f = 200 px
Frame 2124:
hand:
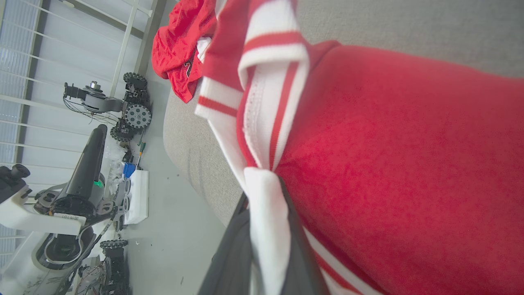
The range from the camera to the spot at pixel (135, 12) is 6 ft.
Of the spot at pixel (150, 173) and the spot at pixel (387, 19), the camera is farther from the spot at pixel (150, 173).
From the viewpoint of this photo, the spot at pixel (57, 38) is 5 ft away.
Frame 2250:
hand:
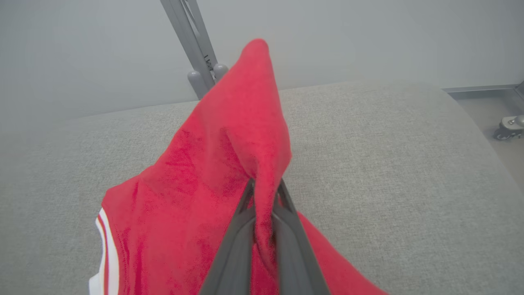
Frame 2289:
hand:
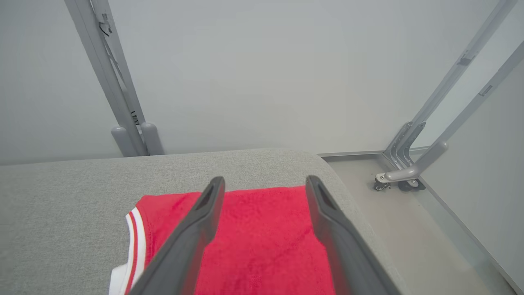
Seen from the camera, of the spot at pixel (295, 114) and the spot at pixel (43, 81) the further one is the spot at pixel (295, 114).
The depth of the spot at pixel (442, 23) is 2 ft.
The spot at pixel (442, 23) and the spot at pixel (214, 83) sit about 2 ft from each other.
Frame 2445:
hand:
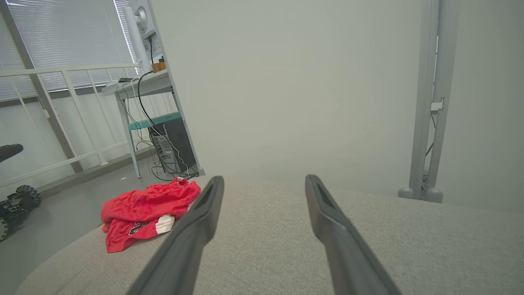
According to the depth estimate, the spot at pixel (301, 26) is 2 ft from the camera.
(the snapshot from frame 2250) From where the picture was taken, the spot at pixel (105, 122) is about 1 ft away.
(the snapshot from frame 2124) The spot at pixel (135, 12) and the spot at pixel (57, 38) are 2 ft apart.
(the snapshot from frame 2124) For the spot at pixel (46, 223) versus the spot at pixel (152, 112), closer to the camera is the spot at pixel (46, 223).
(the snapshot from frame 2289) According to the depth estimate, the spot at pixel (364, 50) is 2 ft from the camera.
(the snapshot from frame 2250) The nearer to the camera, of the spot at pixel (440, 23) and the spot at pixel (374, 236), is the spot at pixel (374, 236).
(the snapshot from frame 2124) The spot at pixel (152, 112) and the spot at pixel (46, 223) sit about 5 ft from each other.
